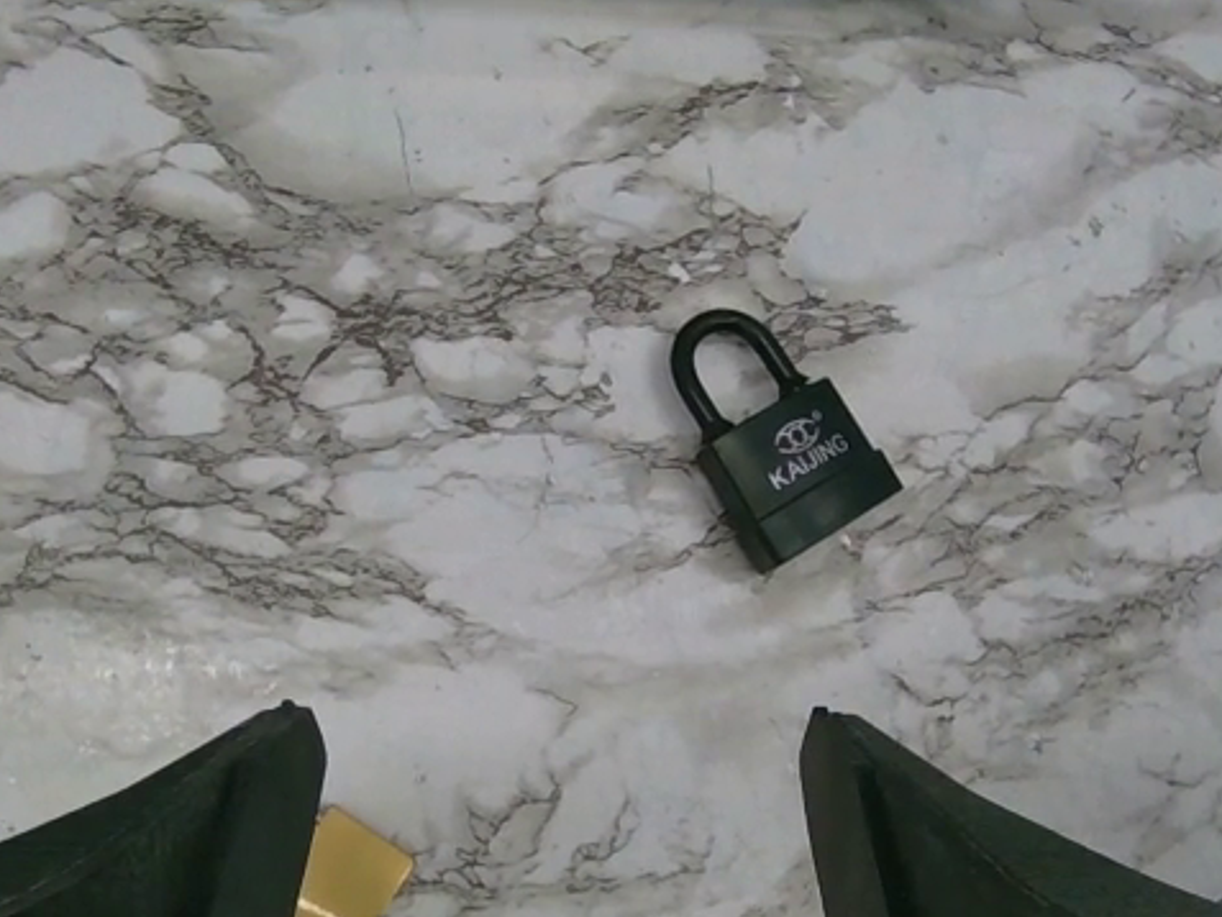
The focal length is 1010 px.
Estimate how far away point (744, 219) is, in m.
0.368
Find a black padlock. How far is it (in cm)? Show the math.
Position in the image: (792, 475)
Endpoints: (702, 316), (831, 531)
Size in the image = sqrt((831 - 702)^2 + (531 - 316)^2) = 251 px
Real size: about 8.7 cm
Distance = focal length * real size / size in the image = 1010 * 8.7 / 251 = 35.0 cm
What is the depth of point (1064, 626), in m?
0.383
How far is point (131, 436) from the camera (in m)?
0.307
